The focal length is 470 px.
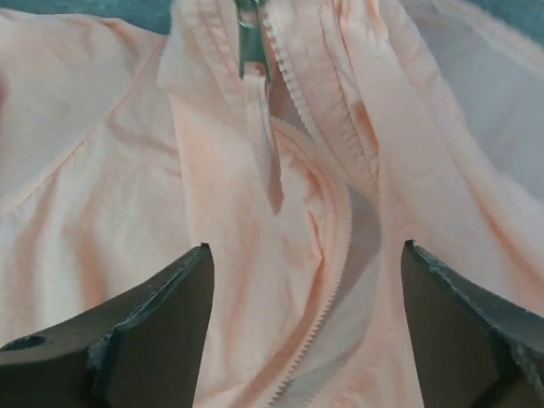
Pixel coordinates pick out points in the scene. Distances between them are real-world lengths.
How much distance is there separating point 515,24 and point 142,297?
37.2 centimetres

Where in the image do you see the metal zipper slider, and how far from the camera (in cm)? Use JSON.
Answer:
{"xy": [249, 13], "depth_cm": 13.5}

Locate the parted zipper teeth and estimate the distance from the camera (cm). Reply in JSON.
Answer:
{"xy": [344, 266], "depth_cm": 29.1}

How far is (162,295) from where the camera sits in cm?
10.4

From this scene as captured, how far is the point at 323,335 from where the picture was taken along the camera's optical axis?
28.2 cm

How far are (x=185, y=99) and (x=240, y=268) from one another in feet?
0.392

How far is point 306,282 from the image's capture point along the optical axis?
28.3 cm

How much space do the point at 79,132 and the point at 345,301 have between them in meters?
0.212

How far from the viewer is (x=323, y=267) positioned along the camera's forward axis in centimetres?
28.8

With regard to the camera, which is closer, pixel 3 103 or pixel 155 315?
pixel 155 315

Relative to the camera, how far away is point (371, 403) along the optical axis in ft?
0.869

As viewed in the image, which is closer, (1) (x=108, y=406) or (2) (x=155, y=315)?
(1) (x=108, y=406)

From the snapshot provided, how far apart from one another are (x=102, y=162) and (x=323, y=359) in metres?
0.192

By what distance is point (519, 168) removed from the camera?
1.028 ft

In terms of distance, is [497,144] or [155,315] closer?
[155,315]

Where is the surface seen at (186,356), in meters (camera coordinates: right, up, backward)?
(-0.021, -0.039, -0.119)

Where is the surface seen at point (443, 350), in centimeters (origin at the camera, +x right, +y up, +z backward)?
(3.9, -3.3, -10.3)

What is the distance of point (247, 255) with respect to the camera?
292 millimetres

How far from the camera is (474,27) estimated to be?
34.5 centimetres
